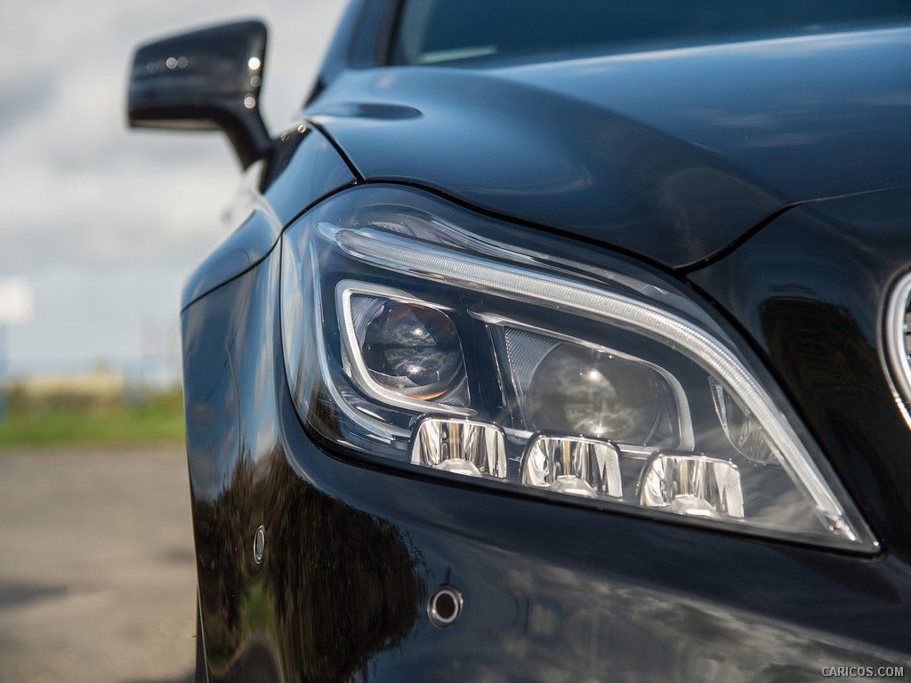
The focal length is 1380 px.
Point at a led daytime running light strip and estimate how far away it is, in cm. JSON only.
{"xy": [602, 310], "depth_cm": 98.6}
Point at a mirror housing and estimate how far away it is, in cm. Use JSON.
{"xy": [205, 84], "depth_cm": 172.5}
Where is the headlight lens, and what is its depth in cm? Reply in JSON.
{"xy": [536, 373], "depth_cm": 98.9}
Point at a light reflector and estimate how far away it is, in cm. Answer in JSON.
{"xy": [573, 465], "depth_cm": 95.1}
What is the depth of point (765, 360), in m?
0.961
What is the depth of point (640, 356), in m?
0.979
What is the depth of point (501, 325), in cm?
100.6
